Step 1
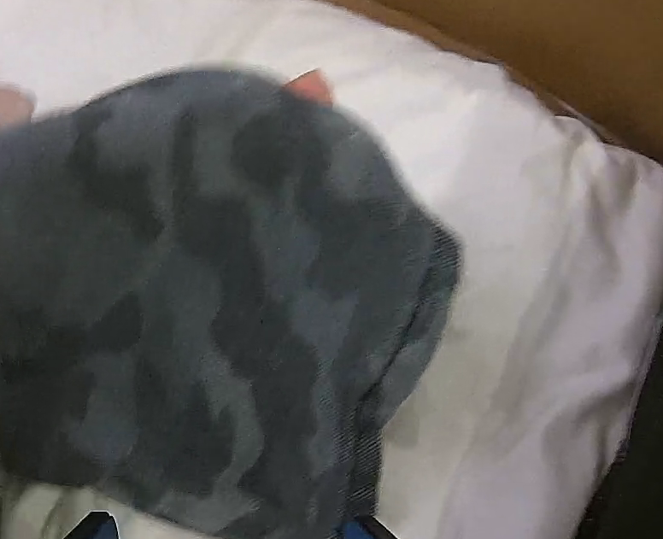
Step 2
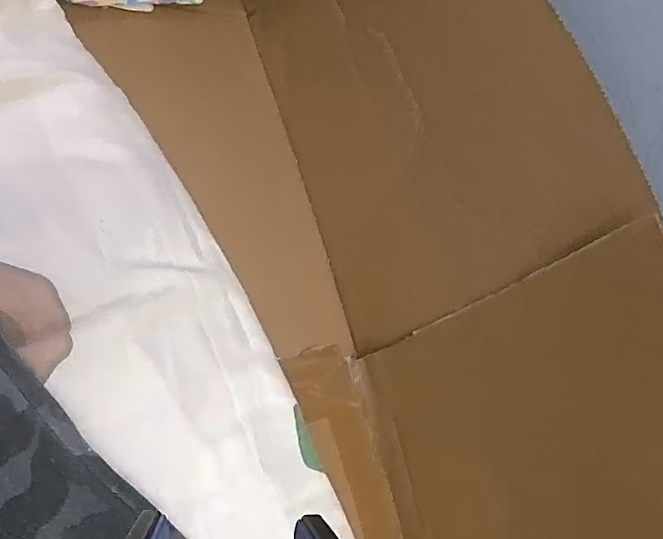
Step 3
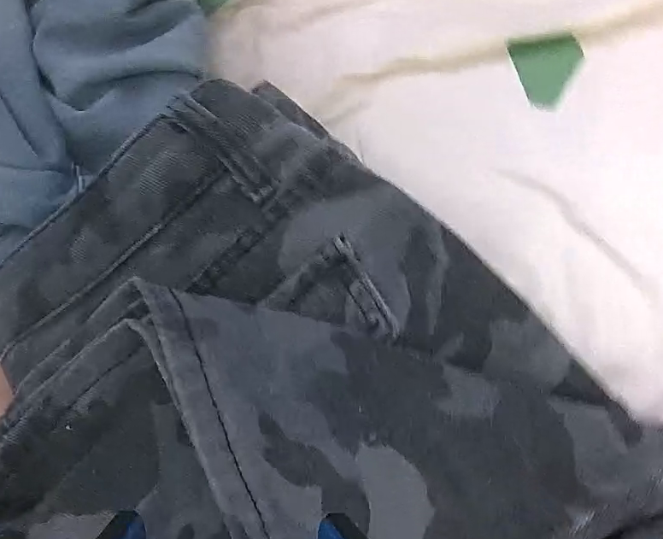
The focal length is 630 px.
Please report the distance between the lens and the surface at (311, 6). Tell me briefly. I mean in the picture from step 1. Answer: About 34.9 cm.
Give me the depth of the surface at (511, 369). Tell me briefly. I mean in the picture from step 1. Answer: I'd say 24.7 cm.
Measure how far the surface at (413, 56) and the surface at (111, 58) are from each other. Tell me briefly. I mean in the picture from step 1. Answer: 16.4 cm or so.
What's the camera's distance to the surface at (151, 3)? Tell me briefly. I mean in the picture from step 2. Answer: 39.1 cm from the camera.
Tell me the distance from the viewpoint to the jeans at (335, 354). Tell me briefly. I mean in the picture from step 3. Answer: Close to 24.9 cm.
